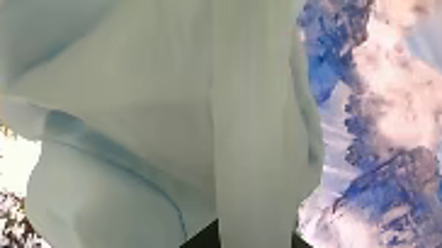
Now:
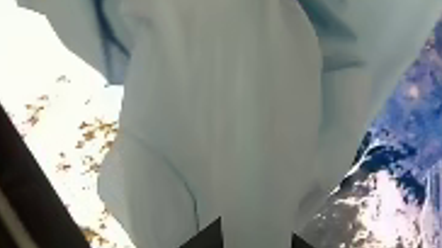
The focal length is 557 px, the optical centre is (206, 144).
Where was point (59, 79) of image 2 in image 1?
out of view
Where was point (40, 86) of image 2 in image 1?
out of view
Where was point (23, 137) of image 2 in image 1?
out of view
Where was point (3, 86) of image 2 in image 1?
out of view
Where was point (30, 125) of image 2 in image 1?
out of view
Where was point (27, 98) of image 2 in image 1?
out of view
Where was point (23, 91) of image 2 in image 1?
out of view
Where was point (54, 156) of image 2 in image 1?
out of view
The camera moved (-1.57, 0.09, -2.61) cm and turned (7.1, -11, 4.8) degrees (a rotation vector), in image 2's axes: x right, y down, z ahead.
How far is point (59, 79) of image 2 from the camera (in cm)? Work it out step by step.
In image 1: out of view, so can't triangulate
Estimated depth ≈ 49.2 cm
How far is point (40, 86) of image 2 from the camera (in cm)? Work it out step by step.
In image 1: out of view, so can't triangulate
Estimated depth ≈ 49.1 cm
